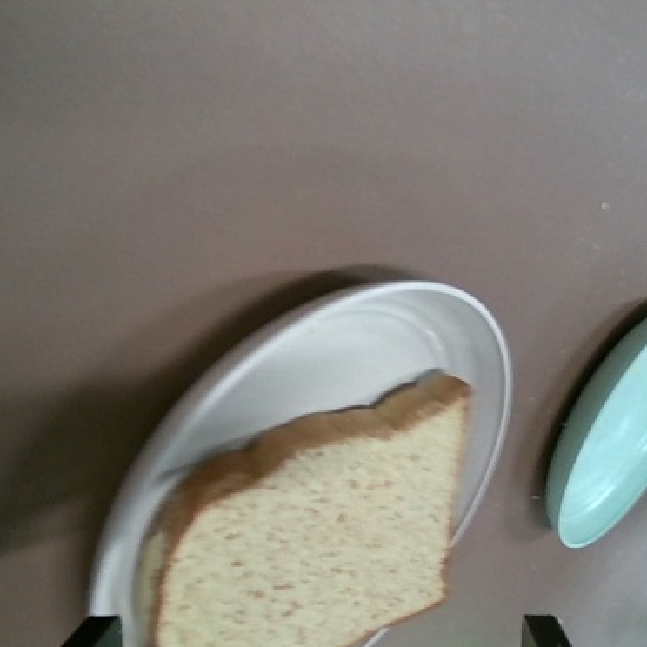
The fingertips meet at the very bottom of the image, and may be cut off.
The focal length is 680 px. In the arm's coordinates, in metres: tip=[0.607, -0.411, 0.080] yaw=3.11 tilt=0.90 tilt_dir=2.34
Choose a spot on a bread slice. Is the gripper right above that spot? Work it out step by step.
Bread slice: pixel (312, 541)
Where the gripper would land: (166, 465)
Error right in the image: about 0.042 m
Error up in the image: about -0.061 m
Image right, in the arm's axes = (cos(yaw), sin(yaw)) = (cos(3.11), sin(3.11)) = (-1.000, 0.032)
Image up, in the arm's axes = (-sin(yaw), cos(yaw)) = (-0.032, -1.000)
Move = error right * image right + error up * image up = 0.042 * (-1.000, 0.032) + (-0.061) * (-0.032, -1.000) = (-0.040, 0.062) m
New position = tip + move = (0.607, -0.411) + (-0.040, 0.062) = (0.567, -0.349) m
Distance to move = sqrt((-0.040)^2 + 0.062^2) = 0.074 m
Lined up (within 0.02 m)? 0.074 >= 0.02, so no
